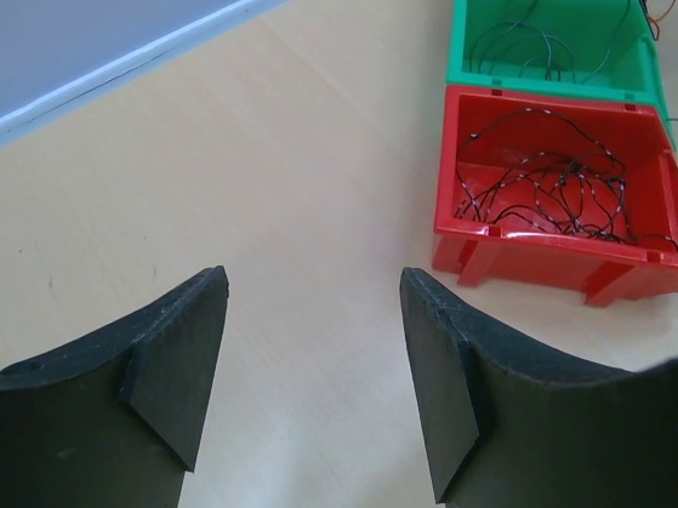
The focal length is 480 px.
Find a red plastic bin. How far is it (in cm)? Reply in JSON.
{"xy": [512, 250], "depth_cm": 29.4}
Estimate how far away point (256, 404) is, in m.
0.311
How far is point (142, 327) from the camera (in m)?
0.094
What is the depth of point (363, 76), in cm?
44.7
